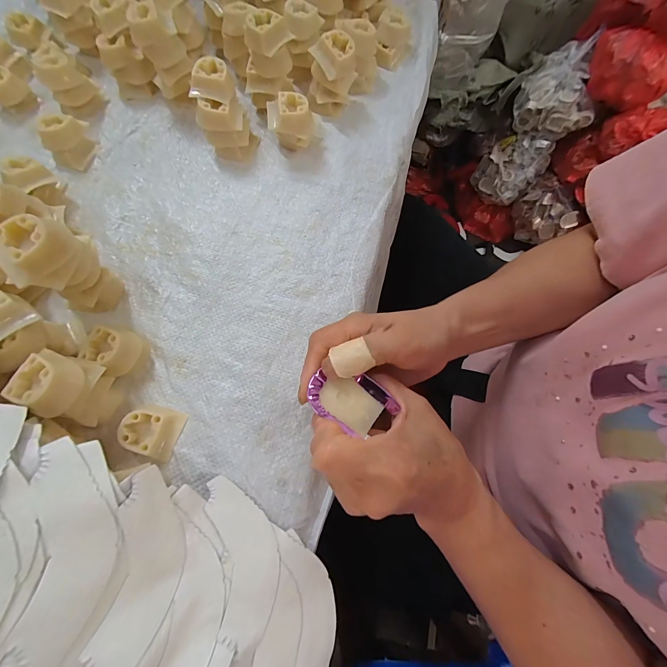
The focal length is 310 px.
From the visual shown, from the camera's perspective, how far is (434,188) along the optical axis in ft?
3.869

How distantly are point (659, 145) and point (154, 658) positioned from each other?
1.545 ft

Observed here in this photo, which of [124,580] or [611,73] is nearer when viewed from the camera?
[124,580]

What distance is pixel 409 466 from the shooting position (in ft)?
0.533

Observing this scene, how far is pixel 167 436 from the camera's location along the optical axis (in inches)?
9.75

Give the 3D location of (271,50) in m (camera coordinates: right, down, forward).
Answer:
(-0.060, -0.276, 0.306)

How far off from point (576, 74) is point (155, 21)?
1106mm

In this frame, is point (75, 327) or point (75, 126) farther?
point (75, 126)

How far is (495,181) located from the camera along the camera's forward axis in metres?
1.009

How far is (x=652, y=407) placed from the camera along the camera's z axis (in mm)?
182

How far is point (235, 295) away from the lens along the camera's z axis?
29.5 cm

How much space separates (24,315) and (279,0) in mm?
429

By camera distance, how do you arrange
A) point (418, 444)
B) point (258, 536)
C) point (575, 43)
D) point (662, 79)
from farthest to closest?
1. point (575, 43)
2. point (662, 79)
3. point (258, 536)
4. point (418, 444)

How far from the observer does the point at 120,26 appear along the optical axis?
13.44 inches

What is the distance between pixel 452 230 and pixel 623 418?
1072 millimetres

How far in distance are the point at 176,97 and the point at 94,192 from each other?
14.5 centimetres

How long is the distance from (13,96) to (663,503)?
2.172 ft

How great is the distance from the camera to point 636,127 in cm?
80.6

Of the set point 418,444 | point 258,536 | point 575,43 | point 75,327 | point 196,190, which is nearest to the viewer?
point 418,444

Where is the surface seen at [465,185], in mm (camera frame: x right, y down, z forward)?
(484, -543, 1150)

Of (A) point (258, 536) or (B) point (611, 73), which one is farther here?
(B) point (611, 73)

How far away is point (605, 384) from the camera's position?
20.3 centimetres

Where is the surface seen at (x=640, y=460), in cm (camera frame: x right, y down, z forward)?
(17.5, 7.2, 17.9)
